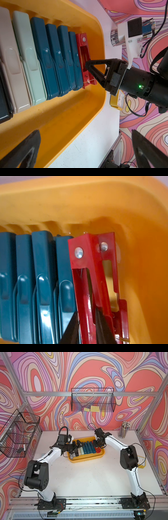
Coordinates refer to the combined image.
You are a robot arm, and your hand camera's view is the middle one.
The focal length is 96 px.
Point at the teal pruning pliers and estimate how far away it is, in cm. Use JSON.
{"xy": [64, 268], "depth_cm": 11.1}
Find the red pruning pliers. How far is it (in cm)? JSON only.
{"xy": [85, 270], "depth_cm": 10.1}
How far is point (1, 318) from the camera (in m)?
0.130
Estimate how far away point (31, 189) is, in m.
0.074
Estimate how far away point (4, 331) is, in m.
0.129
